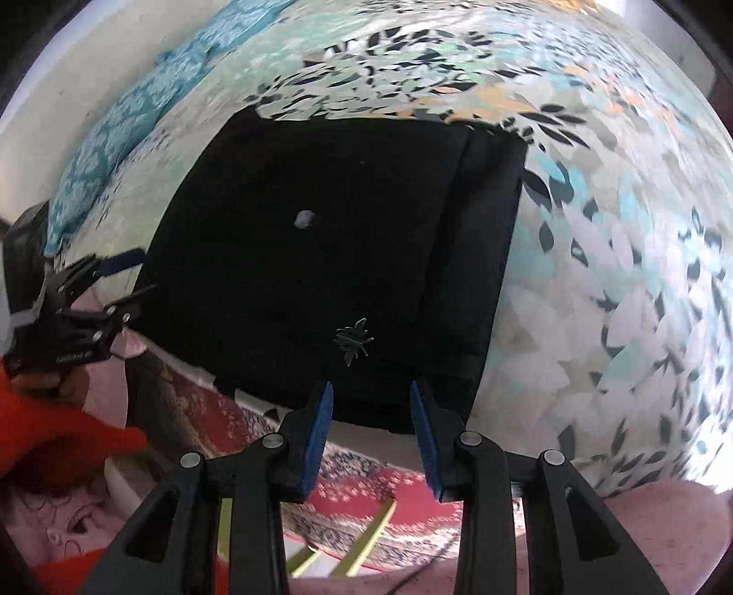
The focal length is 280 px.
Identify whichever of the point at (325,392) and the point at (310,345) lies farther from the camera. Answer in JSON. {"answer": "point at (310,345)"}
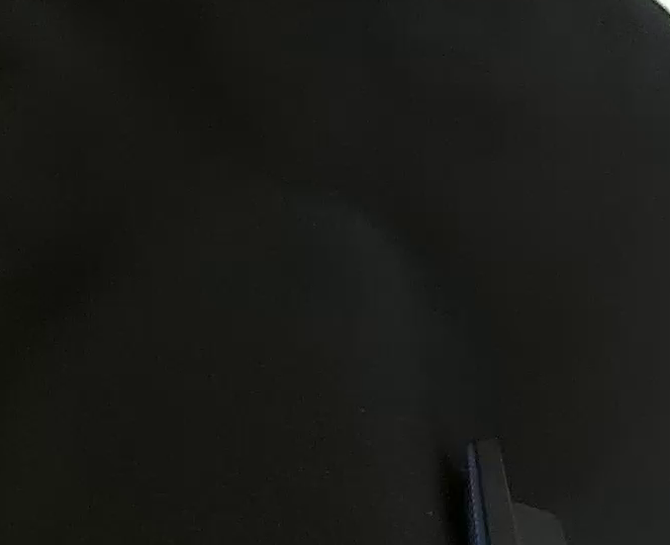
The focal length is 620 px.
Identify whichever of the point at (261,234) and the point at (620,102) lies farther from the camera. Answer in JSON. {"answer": "point at (620,102)"}
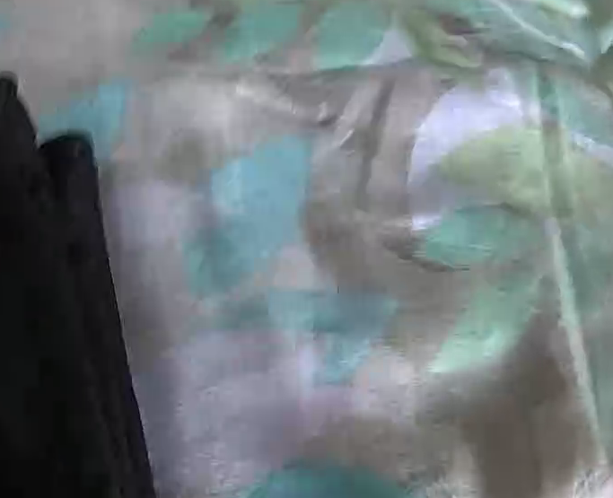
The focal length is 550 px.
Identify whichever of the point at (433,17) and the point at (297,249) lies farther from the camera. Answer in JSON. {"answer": "point at (433,17)"}
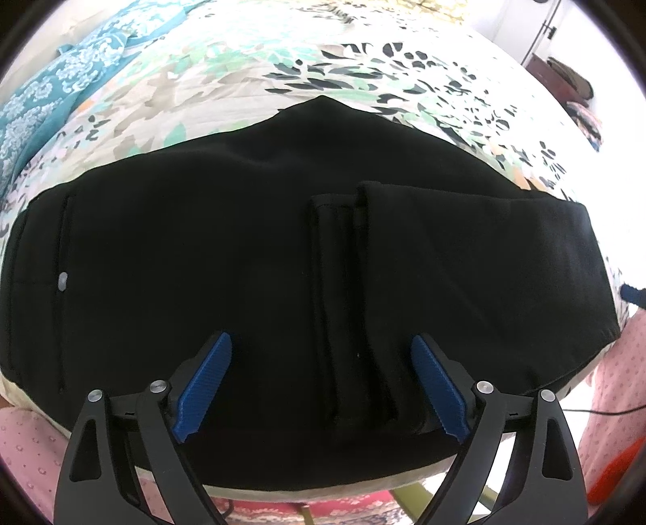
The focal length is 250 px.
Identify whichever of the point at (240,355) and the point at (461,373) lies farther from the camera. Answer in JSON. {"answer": "point at (240,355)"}
